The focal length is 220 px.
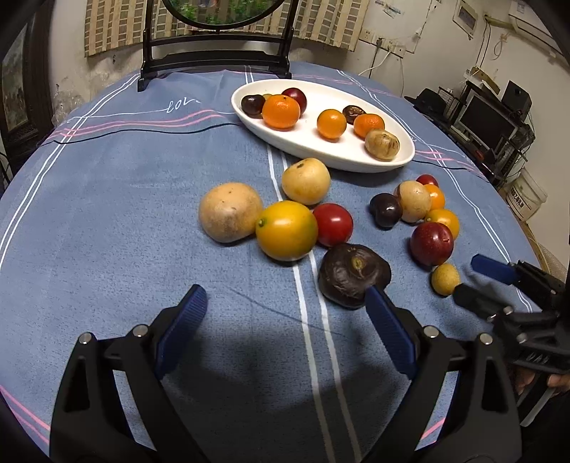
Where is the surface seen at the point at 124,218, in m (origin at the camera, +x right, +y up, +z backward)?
(-0.126, 0.006, -0.139)

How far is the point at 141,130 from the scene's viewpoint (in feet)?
0.695

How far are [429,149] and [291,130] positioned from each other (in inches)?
10.63

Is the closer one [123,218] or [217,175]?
[123,218]

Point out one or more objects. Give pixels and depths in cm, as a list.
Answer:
- dark wrinkled fruit (353, 274): 12.3 cm

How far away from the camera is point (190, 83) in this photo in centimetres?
33.4

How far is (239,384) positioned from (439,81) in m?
1.855

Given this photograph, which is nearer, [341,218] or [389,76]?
[341,218]

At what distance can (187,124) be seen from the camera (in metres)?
0.234

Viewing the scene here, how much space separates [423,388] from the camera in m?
0.041

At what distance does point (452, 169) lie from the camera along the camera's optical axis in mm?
306

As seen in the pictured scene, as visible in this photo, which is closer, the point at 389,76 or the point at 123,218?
the point at 123,218

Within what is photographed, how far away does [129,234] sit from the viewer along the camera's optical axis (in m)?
0.132

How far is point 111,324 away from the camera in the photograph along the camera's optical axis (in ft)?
0.298

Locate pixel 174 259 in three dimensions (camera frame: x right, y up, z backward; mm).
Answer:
(-72, -22, -129)

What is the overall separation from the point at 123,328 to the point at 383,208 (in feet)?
0.693

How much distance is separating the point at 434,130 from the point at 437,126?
2.679ft

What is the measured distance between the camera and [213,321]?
111 mm
